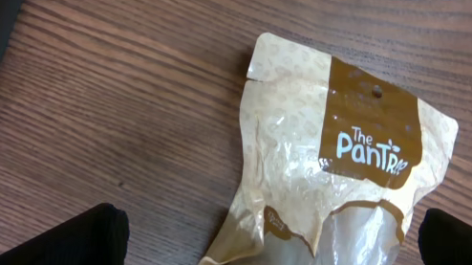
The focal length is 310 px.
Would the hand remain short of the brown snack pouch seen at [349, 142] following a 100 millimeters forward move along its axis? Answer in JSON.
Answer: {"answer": false}
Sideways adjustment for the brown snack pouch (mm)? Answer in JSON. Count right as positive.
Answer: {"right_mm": 41}
